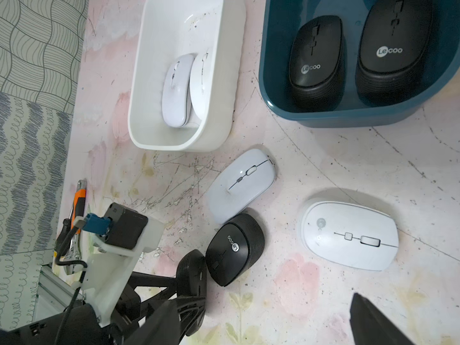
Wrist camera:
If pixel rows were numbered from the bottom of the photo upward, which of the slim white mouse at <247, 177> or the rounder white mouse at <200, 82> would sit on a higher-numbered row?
the rounder white mouse
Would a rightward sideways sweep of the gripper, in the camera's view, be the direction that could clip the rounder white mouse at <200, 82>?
no
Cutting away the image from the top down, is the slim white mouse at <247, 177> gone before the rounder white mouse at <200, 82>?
no
